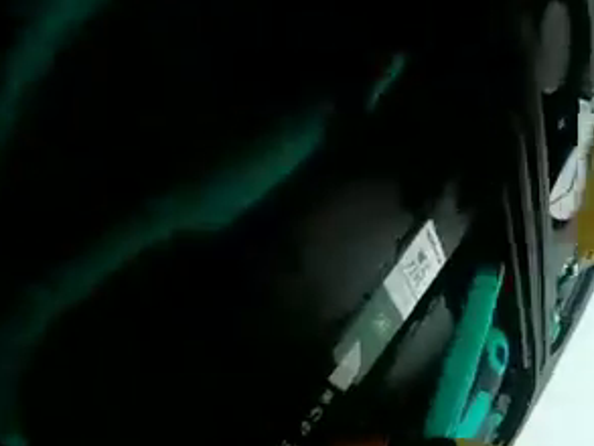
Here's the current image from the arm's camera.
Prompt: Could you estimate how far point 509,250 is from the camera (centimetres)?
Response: 12.7

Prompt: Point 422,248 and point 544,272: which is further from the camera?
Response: point 544,272

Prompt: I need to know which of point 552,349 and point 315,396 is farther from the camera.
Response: point 552,349

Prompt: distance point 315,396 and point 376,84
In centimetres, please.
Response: 6.3

